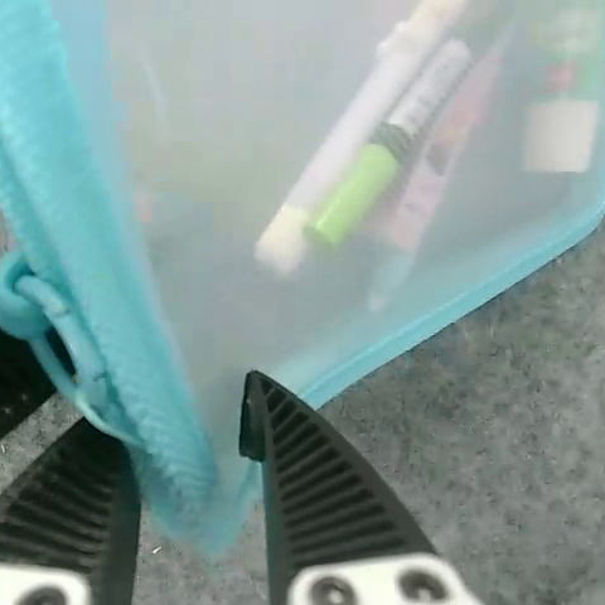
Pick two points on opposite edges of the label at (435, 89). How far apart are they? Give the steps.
True size ≈ 1.0 cm
Opposite edges: (420, 78), (444, 96)
Size in the image = sqrt((444 - 420)^2 + (96 - 78)^2) = 30 px
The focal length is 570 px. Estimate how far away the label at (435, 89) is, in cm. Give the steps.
Distance from the camera = focal length * true size / size in the image = 570 * 1.0 / 30 = 19.0 cm
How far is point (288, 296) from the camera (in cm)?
17.8
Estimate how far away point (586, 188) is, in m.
0.205
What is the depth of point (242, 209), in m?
0.168
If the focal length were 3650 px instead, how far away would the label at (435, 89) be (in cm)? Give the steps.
Distance from the camera = focal length * true size / size in the image = 3650 * 1.0 / 30 = 121.7 cm
